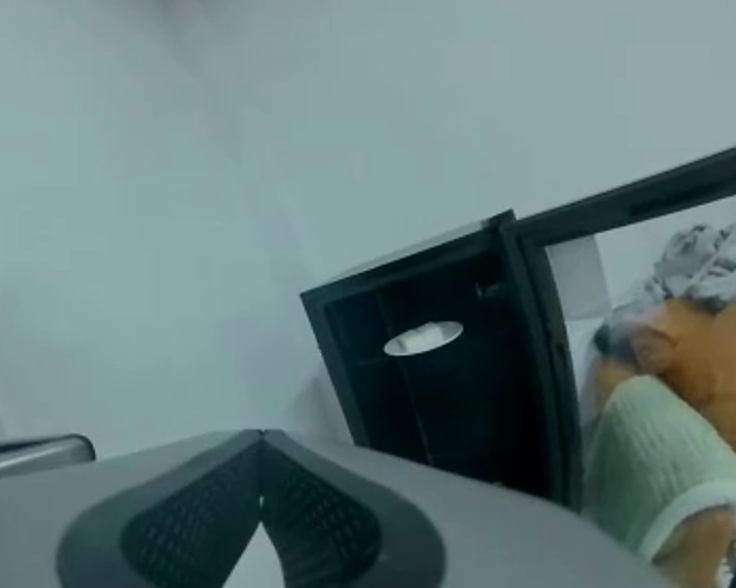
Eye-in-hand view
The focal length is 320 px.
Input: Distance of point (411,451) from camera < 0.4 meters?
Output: no
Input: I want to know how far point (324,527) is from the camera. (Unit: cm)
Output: That's 7.7 centimeters.
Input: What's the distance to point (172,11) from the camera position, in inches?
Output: I'd say 39.4 inches.
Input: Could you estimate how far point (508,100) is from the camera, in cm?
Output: It's roughly 86.6 centimeters from the lens.
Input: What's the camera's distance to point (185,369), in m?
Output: About 0.694 meters.
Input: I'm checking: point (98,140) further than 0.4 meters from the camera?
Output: yes
